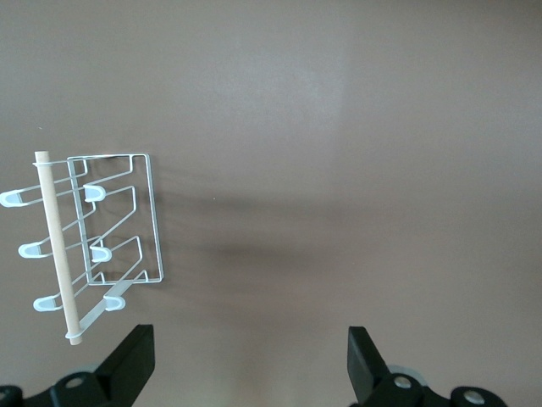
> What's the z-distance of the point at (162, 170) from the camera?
553 millimeters or so.
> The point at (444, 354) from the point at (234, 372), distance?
I get 414 millimeters.
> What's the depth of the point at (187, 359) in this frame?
634 millimeters, roughly.
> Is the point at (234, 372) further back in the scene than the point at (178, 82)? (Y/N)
Y
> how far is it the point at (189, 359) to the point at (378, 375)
roughly 607 millimeters
